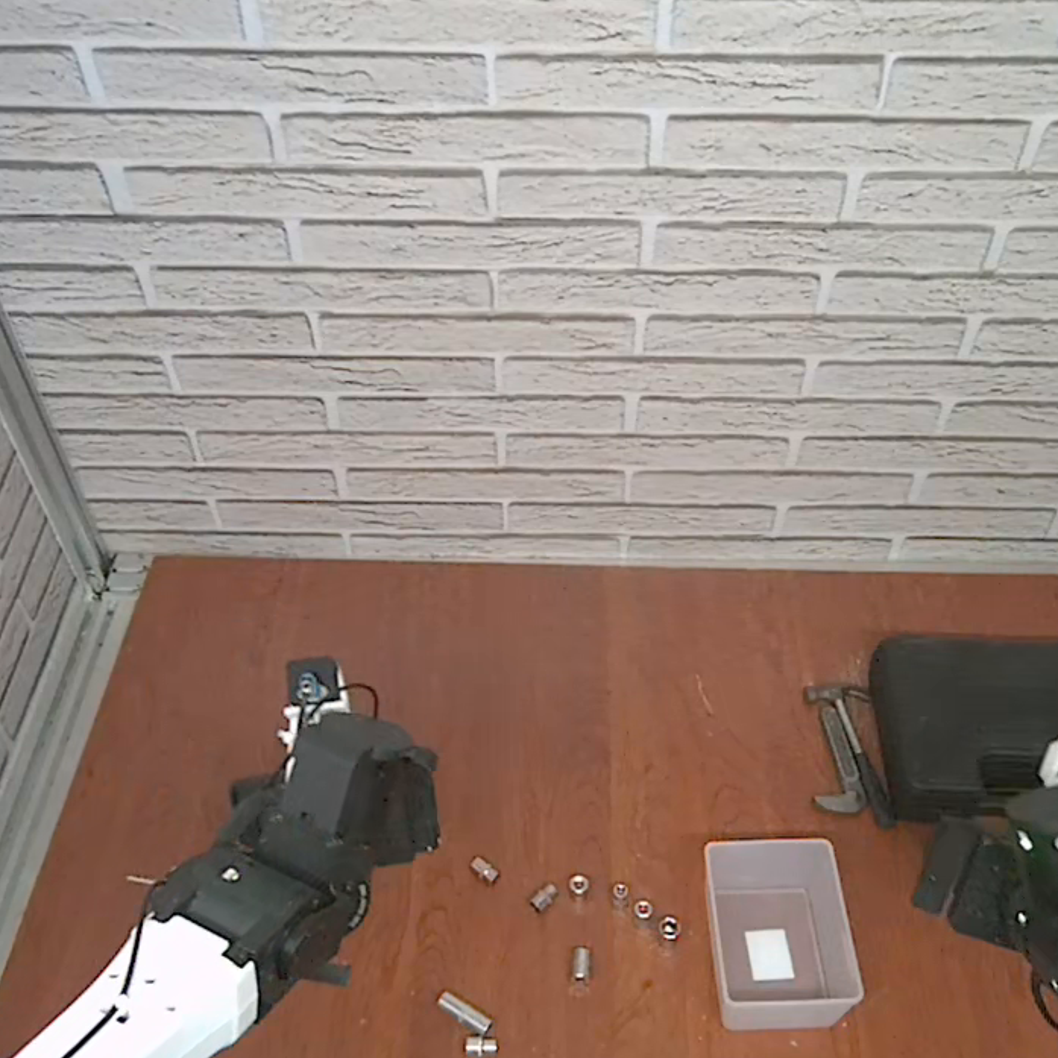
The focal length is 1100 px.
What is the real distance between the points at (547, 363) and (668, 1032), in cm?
63.0
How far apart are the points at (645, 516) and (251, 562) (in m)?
0.452
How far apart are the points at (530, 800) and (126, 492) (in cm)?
56.6
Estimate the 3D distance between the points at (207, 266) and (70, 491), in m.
0.320
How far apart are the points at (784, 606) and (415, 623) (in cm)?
40.3
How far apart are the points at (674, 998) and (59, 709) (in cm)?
70.4
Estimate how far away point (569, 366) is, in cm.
107.6
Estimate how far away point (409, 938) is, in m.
0.951
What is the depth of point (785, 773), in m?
1.061
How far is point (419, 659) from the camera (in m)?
1.162
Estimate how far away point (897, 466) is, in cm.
116.7
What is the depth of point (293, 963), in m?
0.563
